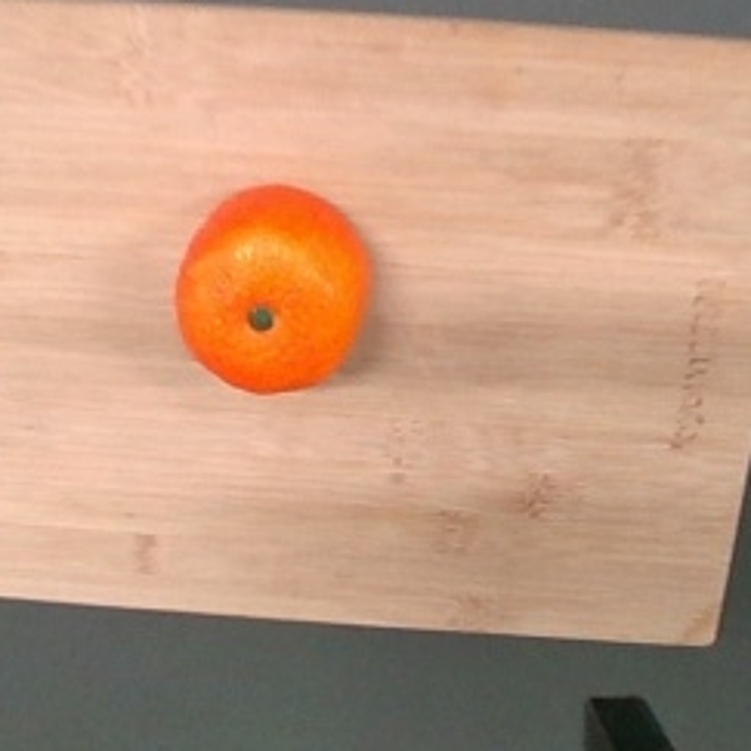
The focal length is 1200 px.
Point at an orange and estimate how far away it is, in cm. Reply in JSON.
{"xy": [276, 279], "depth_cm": 38.8}
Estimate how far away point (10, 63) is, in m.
0.425
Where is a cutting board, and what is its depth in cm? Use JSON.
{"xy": [523, 458], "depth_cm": 46.4}
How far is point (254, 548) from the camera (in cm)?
48.0
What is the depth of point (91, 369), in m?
0.460
